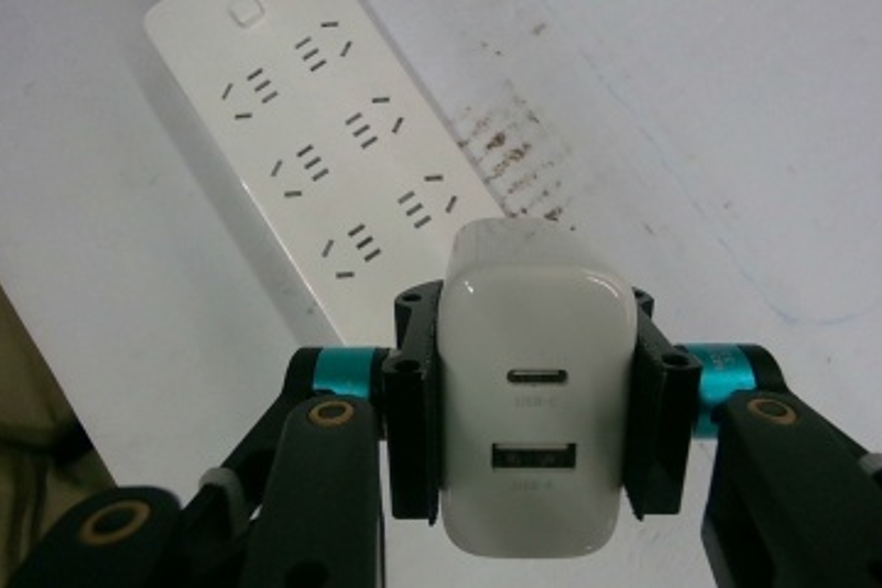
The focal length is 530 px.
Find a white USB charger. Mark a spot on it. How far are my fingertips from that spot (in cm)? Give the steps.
Where the fingertips would meet: at (504, 324), depth ≈ 11.2 cm
White USB charger: at (537, 405), depth ≈ 8.3 cm
Ahead = object depth - fingertip depth = 8.3 - 11.2 = -2.9 cm
Right of the fingertips ≈ 0.3 cm
Down from the fingertips ≈ 1.1 cm
Total distance = √(ahead² + right² + down²) = √((-2.9)² + 0.3² + 1.1²) = 3.1 cm
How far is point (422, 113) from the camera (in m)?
0.228
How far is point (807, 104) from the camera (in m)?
0.251
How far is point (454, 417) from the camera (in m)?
0.084
